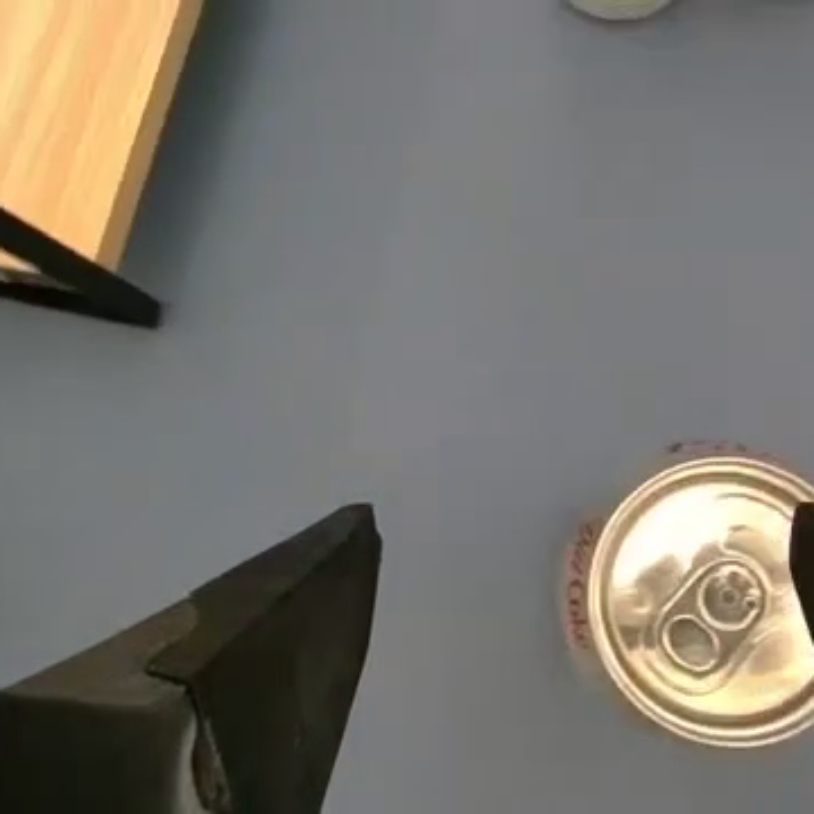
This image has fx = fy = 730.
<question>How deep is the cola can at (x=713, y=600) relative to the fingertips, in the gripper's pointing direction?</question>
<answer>About 2.4 cm.</answer>
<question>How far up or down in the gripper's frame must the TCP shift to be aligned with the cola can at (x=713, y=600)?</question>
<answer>It's 2.6 cm down.</answer>
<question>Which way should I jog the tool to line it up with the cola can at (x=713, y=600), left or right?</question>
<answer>Easy: right.</answer>
